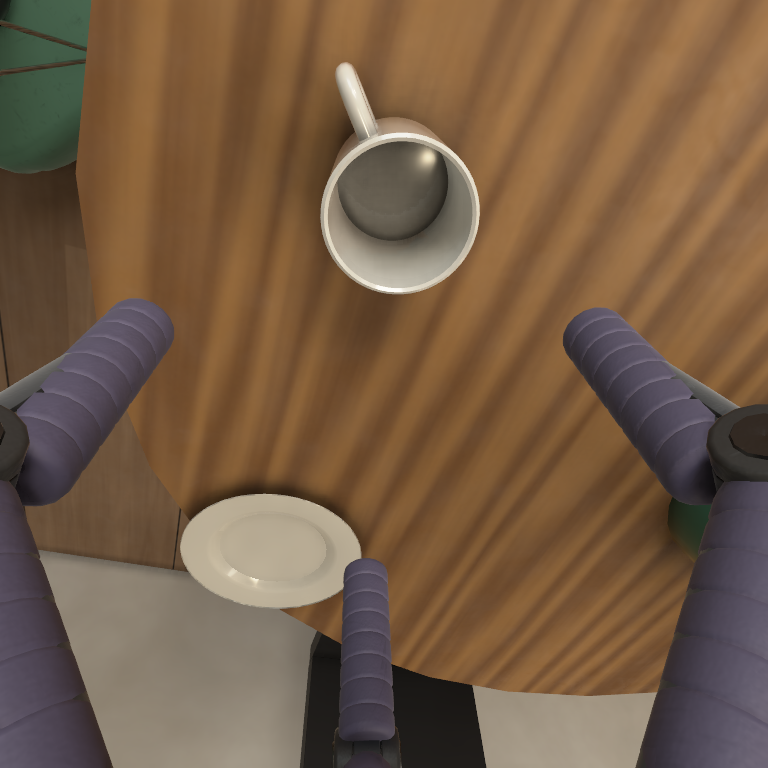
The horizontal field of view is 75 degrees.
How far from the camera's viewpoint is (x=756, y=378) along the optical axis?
1.528 ft

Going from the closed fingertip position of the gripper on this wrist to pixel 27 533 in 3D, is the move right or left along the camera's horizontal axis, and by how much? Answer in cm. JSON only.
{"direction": "left", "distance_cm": 4.0}

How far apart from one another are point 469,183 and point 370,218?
0.109m

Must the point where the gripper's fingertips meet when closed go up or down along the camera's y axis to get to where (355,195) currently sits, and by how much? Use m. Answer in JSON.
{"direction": "up", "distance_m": 0.145}

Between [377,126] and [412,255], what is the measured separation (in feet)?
0.275

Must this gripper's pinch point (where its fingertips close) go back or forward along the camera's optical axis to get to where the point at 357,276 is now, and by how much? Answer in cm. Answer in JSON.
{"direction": "forward", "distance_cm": 17.2}

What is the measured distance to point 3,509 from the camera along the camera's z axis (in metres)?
0.061

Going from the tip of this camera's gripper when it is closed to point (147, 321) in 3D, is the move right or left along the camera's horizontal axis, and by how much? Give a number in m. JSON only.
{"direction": "left", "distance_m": 0.044}

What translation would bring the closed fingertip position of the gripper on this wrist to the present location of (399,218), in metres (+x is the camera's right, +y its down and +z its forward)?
(0.015, -0.132, 0.236)

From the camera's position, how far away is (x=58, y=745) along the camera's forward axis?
47 mm

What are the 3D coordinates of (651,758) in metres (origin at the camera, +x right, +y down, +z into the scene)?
(0.028, 0.039, 0.052)

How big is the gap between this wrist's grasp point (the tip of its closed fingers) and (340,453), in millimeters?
377

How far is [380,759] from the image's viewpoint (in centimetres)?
11.7

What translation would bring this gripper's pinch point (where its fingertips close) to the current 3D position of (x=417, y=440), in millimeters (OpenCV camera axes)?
(37, 45, 364)

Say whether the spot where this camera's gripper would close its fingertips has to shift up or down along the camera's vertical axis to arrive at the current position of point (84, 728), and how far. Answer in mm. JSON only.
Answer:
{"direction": "down", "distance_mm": 23}

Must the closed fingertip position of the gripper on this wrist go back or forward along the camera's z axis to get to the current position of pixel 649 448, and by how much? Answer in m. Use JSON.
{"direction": "back", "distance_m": 0.049}

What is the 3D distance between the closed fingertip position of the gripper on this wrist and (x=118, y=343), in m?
0.062

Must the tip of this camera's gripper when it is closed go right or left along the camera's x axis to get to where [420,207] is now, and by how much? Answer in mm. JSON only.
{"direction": "right", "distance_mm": 30}

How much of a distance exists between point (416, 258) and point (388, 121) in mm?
85

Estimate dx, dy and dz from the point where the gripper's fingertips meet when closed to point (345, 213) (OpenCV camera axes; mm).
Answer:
(-24, -135, 233)
